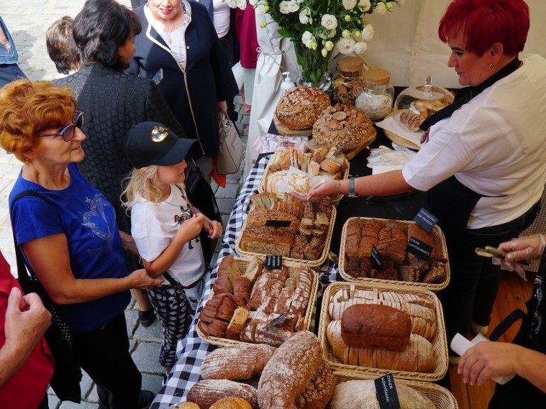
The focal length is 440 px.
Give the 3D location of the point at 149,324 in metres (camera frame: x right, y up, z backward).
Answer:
(-0.94, -0.92, -3.37)

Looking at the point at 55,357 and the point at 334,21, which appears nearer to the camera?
the point at 55,357

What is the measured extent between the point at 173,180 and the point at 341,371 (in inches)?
47.7

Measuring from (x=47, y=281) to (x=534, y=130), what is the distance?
2.15 metres

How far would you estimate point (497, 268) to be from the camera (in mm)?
2608

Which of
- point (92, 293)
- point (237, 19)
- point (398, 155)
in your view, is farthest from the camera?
point (237, 19)

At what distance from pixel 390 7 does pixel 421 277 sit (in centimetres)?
208

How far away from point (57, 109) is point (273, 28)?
238 centimetres

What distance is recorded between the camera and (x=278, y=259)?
2252 mm

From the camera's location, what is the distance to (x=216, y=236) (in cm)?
258

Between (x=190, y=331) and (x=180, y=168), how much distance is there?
809 mm

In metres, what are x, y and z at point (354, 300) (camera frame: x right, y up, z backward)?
(0.38, -0.45, -2.05)

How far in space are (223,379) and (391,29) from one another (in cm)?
328

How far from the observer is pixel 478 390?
276cm

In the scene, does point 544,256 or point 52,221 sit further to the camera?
point 52,221

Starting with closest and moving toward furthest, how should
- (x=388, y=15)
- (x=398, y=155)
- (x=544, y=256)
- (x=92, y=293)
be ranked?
(x=544, y=256), (x=92, y=293), (x=398, y=155), (x=388, y=15)

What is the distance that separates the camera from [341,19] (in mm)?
3263

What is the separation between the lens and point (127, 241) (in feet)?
8.14

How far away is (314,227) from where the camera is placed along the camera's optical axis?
2456 mm

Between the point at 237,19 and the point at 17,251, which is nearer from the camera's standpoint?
the point at 17,251

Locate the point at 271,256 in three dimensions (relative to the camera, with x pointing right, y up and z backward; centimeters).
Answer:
(-1, -27, -228)

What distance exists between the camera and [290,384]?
1.50 meters

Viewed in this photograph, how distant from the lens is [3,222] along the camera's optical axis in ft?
14.5
